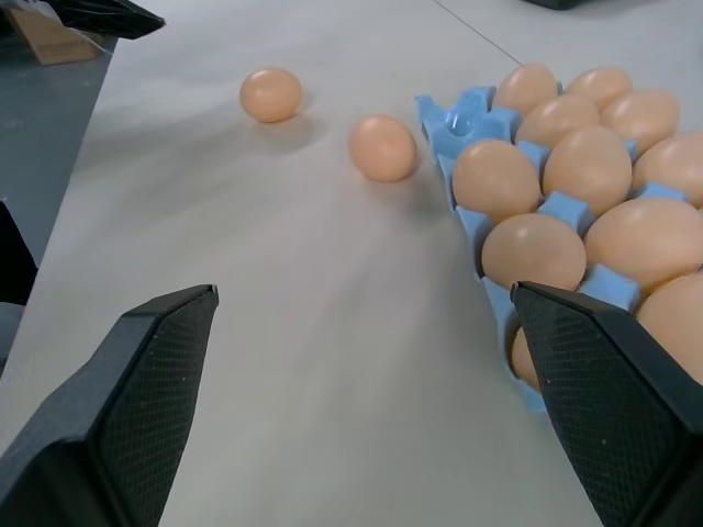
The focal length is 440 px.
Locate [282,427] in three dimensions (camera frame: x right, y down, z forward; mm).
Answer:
(-26, 67, 175)

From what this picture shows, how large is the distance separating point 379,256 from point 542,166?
104 mm

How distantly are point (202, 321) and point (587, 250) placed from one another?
7.00 inches

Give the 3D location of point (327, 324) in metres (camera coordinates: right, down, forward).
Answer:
(-0.009, 0.030, 0.212)

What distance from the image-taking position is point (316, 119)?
1.172 ft

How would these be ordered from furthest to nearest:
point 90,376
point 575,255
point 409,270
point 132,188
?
point 132,188, point 409,270, point 575,255, point 90,376

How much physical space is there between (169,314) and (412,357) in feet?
0.462

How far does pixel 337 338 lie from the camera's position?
206 millimetres

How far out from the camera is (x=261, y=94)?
0.329m

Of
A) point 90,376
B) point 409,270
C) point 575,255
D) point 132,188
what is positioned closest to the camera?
point 90,376

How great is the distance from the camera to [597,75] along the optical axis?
28.5 centimetres

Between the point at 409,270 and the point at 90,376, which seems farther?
the point at 409,270

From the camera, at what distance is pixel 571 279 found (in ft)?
0.592

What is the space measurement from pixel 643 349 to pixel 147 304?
0.083 m

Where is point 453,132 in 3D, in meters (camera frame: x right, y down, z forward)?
(0.075, -0.092, 0.306)

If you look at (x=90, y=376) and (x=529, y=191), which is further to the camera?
(x=529, y=191)

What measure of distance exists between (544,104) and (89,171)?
319mm

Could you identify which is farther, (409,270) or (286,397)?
(409,270)

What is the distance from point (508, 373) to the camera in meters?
0.191

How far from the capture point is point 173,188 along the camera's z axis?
0.302 m

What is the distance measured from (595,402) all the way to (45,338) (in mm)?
249

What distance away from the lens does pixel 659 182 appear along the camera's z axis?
22.0 cm

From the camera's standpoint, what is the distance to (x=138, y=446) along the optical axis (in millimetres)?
62
